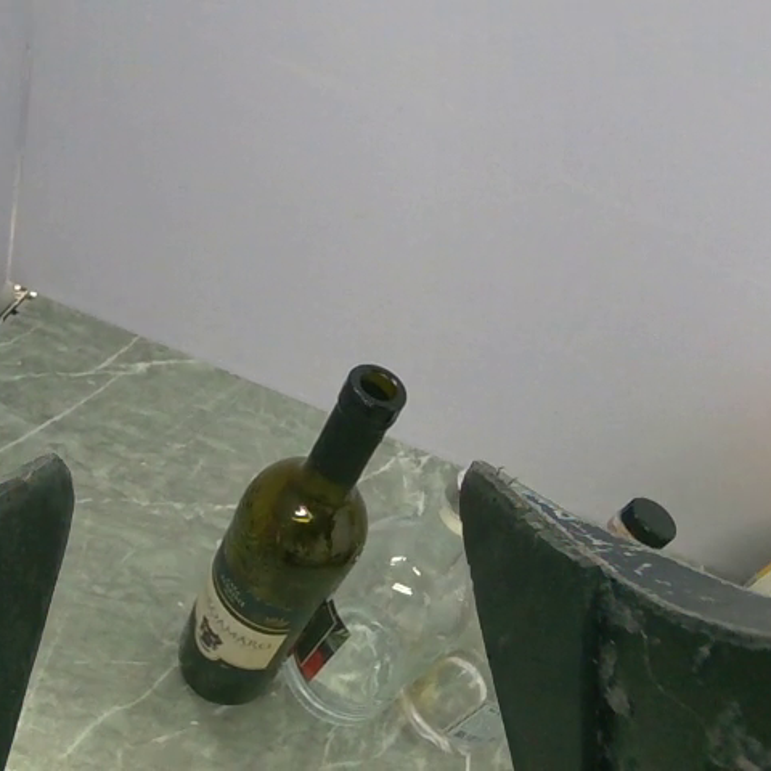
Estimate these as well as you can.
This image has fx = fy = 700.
L/R of the black cap at (646, 518) w.r.t. gripper = right
the black cap at (646, 518) depth along approach from fingertips = 0.105 m
the green wine bottle observed depth = 0.369 m
